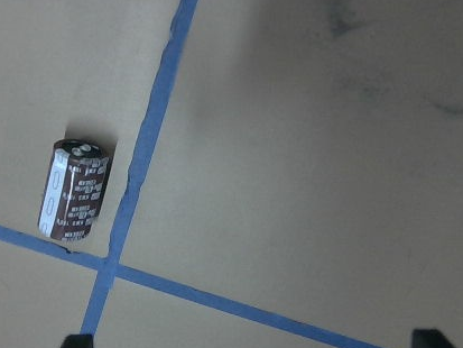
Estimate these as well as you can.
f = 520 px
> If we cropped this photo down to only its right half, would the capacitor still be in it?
no
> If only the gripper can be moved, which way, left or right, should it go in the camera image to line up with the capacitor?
left
